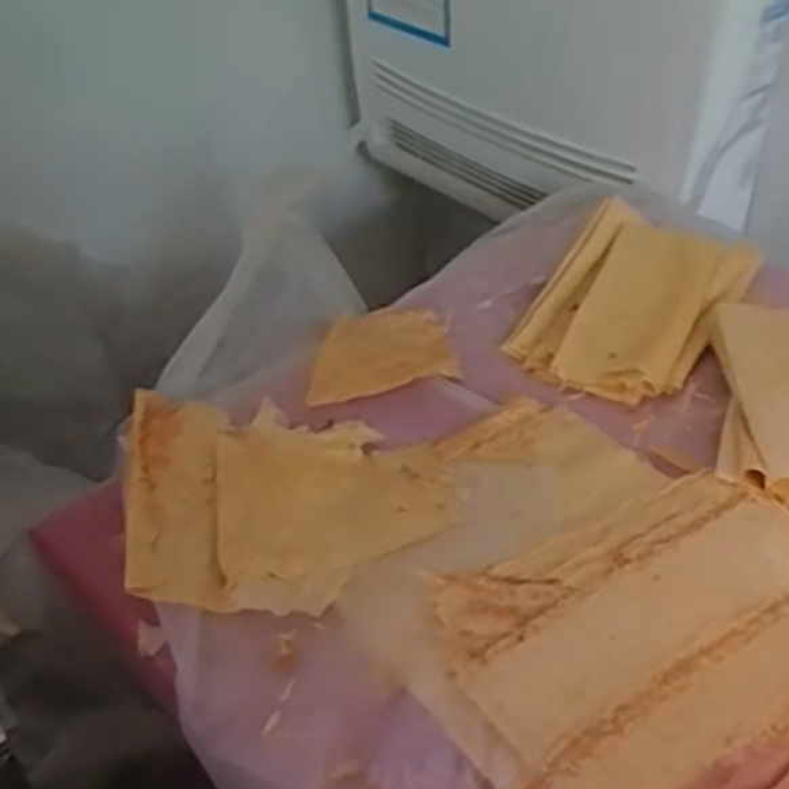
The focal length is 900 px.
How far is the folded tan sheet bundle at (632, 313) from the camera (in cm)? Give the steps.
Endpoints: (502, 348), (758, 254)
Real span ~ 28.1 cm
Span in pixels = sqrt((758 - 502)**2 + (348 - 254)**2) = 273 px
Distance from the camera = focal length * real span / span in pixels = 900 * 28.1 / 273 = 92.6 cm
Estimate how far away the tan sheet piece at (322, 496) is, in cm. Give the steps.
Endpoints: (216, 505), (454, 505)
Real span ~ 19.8 cm
Span in pixels = 454 - 216 = 238 px
Distance from the camera = focal length * real span / span in pixels = 900 * 19.8 / 238 = 74.9 cm
